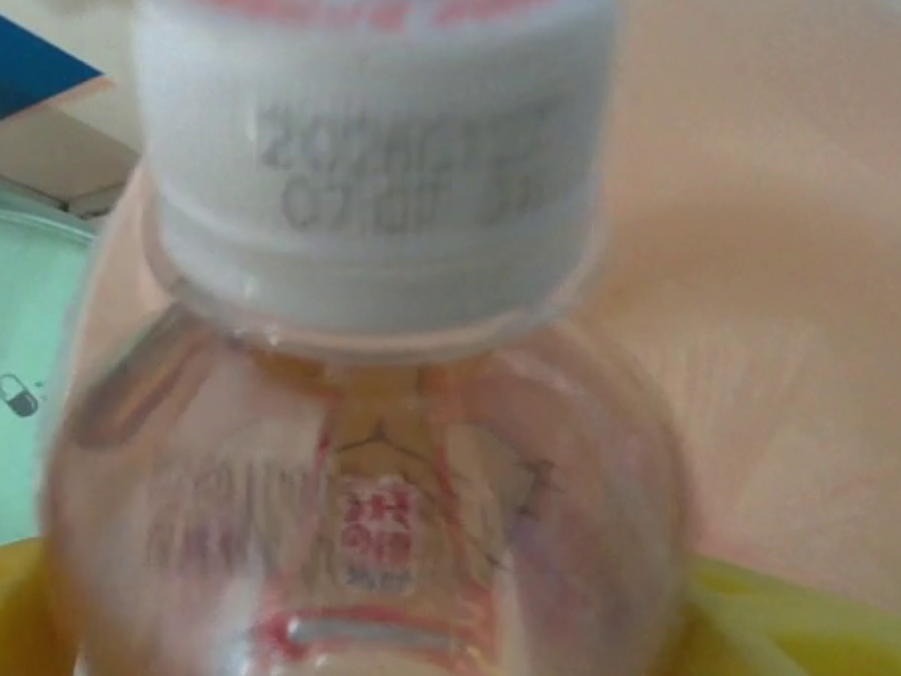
In the wrist camera view, aligning the jaws with the red-label bottle at pixel (361, 480) takes a move of 1 millimetre to the right and 22 millimetres up.
